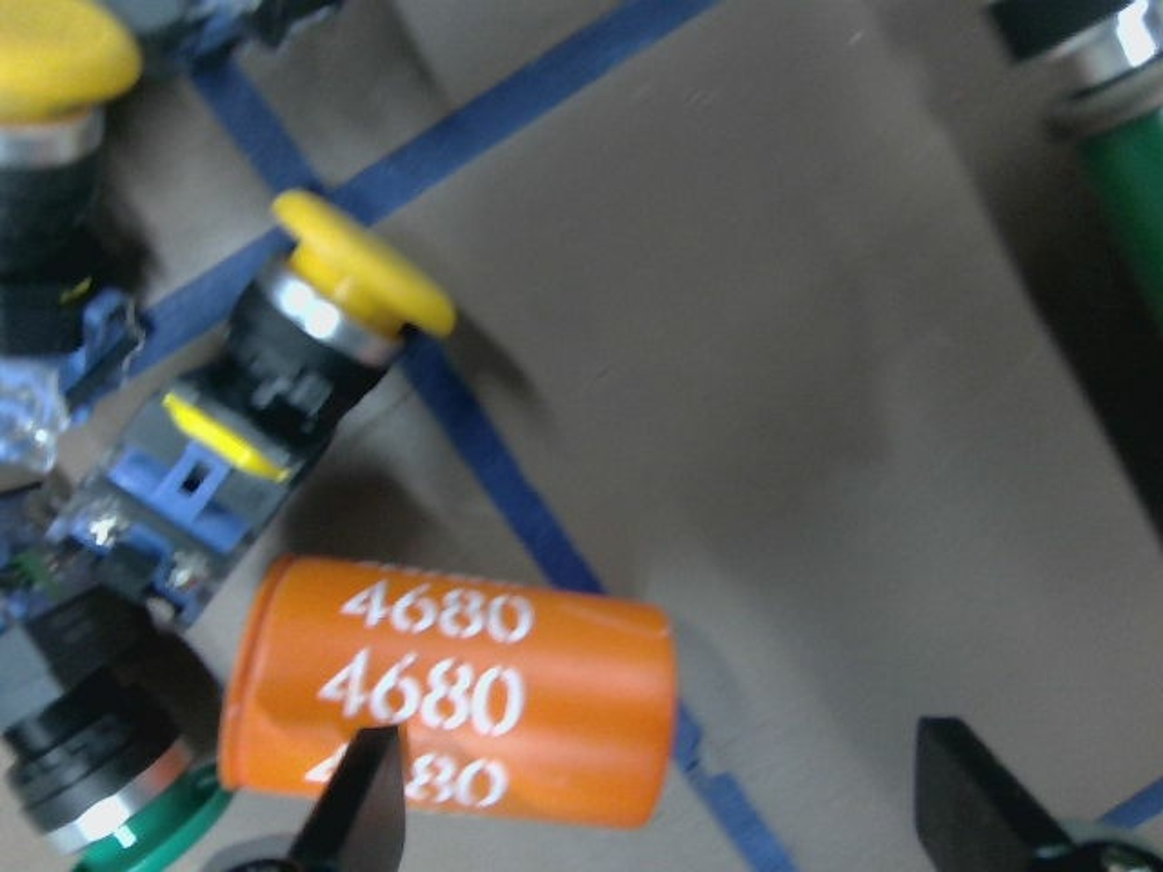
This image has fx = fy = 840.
### Say the depth of the yellow button seen at (340, 258). Answer in inches.
5.6 inches

### How far does the orange cylinder extend at its longest in inches?
3.2 inches

### If I'm looking through this camera, how far away is the orange cylinder in inches?
6.1 inches

### How far is the yellow button seen at (340, 258) away from the orange cylinder seen at (531, 694) in inches?
3.3 inches

### In this image, is the orange cylinder narrower than 4 inches? True or false?
True

